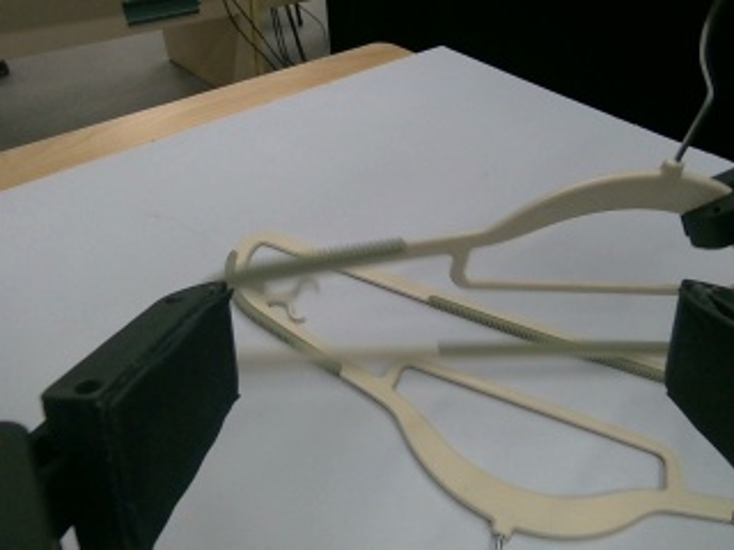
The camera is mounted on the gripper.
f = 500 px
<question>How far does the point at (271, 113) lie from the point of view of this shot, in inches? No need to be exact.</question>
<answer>19 inches</answer>
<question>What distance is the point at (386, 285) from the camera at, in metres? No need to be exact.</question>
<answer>0.32 metres</answer>
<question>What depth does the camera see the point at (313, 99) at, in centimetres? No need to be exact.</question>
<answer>51 centimetres</answer>
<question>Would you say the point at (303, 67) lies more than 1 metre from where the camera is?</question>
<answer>no</answer>
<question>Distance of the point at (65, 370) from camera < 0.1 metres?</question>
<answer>no</answer>
